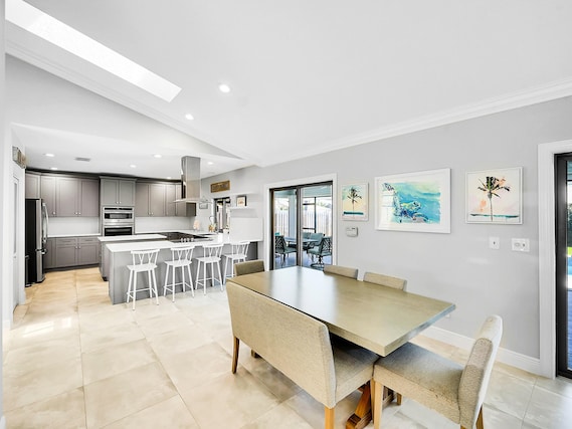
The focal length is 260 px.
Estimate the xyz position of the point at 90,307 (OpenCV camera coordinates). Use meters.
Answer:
(-2.92, 1.40, 3.79)

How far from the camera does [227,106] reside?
3.49 m

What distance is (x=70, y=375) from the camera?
2.21 meters

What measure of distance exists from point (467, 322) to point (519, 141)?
5.98ft

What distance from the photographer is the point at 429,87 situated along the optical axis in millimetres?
2566

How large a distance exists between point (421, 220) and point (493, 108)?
1.26 meters

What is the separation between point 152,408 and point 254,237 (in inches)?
148

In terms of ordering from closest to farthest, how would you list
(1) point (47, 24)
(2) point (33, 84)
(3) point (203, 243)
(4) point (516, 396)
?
1. (4) point (516, 396)
2. (1) point (47, 24)
3. (2) point (33, 84)
4. (3) point (203, 243)

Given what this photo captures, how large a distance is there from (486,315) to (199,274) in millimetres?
4338

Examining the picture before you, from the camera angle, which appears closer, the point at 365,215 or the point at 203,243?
the point at 365,215

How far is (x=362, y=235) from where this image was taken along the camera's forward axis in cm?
367

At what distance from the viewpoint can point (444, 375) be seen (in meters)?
1.56

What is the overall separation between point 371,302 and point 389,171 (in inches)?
76.7

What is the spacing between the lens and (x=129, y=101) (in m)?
3.78

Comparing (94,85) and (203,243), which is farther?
(203,243)

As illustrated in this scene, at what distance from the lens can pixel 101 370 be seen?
2296 millimetres

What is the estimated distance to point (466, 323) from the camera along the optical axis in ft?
9.20

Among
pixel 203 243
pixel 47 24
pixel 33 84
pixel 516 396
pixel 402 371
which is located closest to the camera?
pixel 402 371

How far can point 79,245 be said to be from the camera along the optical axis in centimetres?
617

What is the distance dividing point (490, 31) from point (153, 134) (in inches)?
166

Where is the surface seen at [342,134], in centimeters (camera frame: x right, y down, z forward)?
(78, -113, 370)

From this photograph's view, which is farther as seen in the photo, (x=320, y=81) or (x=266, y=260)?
(x=266, y=260)

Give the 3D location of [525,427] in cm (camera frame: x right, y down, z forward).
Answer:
(157, 140, 180)
